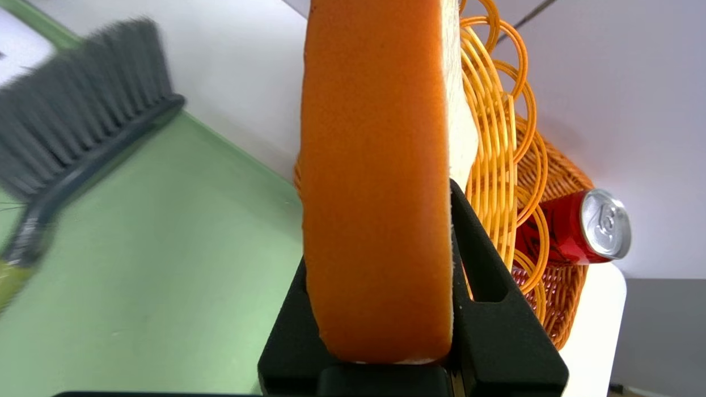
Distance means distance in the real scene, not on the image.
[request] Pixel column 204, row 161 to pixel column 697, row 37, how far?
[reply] roughly 0.370 metres
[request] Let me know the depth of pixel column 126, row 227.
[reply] roughly 0.287 metres
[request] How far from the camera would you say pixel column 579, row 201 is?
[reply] roughly 0.269 metres
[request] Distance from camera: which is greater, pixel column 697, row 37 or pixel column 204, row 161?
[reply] pixel column 204, row 161
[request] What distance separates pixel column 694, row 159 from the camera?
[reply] roughly 0.312 metres
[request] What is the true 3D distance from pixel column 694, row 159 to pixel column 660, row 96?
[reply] roughly 0.080 metres
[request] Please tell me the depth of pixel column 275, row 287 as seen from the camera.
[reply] roughly 0.322 metres
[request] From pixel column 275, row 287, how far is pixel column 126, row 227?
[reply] roughly 0.127 metres
